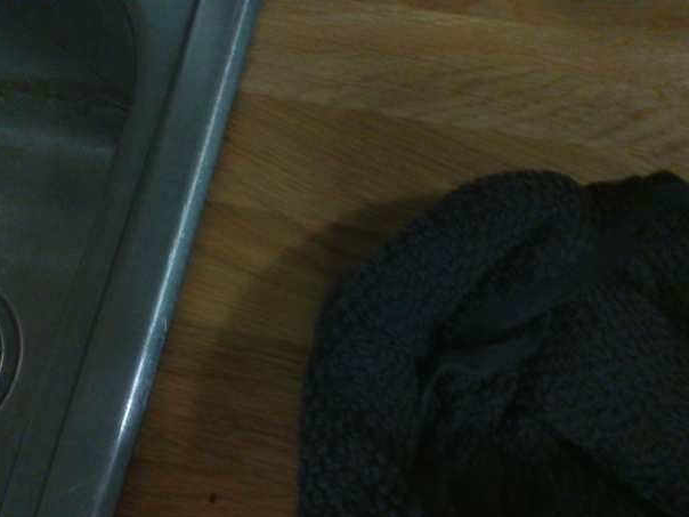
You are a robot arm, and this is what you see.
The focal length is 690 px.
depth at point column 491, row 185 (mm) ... 213
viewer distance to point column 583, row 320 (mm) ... 225
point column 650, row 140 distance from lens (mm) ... 278
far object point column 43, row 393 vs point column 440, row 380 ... point column 43, row 393
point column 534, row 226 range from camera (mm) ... 212
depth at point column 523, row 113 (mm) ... 285
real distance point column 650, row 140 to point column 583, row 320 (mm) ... 96
